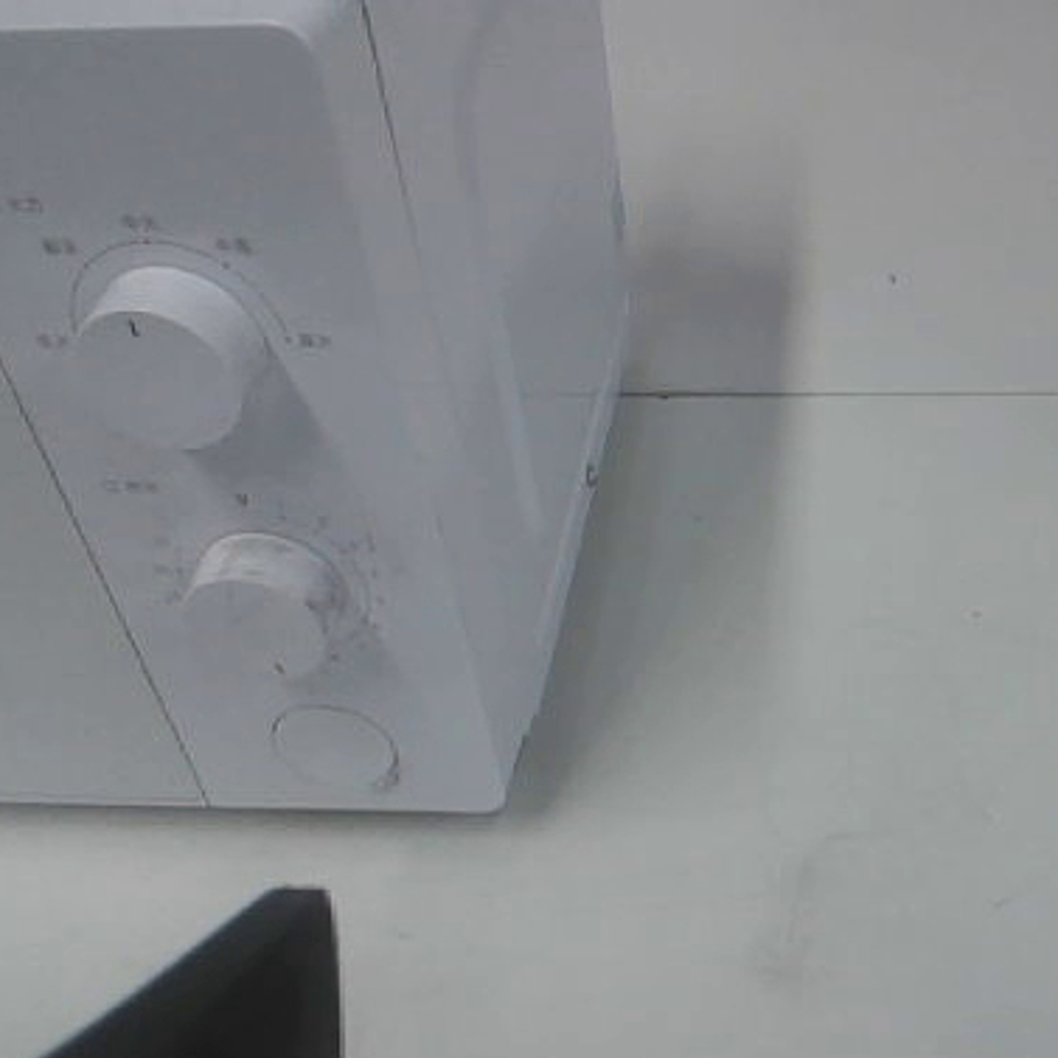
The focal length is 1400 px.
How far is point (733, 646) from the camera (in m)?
0.50
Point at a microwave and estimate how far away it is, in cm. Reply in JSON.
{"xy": [234, 296], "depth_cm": 30.5}
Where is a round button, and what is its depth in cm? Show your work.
Location: (332, 745)
Endpoints: (276, 749), (394, 749)
Span in pixels = 394 - 276 = 118 px
Actual span ≈ 3.5 cm
Depth = focal length * actual span / span in pixels = 1400 * 3.5 / 118 = 41.5 cm
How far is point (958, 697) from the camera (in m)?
0.47
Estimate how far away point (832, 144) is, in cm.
78.5
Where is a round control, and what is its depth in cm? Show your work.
Location: (169, 352)
Endpoints: (129, 437), (204, 279)
Span in pixels = sqrt((204 - 129)^2 + (437 - 279)^2) = 175 px
Actual span ≈ 4.0 cm
Depth = focal length * actual span / span in pixels = 1400 * 4.0 / 175 = 32.0 cm
